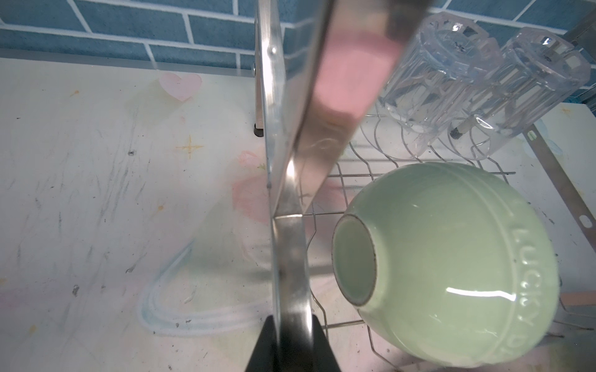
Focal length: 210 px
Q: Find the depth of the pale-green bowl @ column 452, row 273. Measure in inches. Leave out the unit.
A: 3.5
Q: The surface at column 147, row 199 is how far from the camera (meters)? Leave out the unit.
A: 0.219
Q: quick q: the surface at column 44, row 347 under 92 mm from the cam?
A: No
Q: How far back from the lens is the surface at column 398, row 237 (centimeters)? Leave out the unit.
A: 9.5
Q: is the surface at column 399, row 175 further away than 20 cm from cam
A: No
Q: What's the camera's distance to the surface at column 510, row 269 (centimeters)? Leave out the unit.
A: 8.6
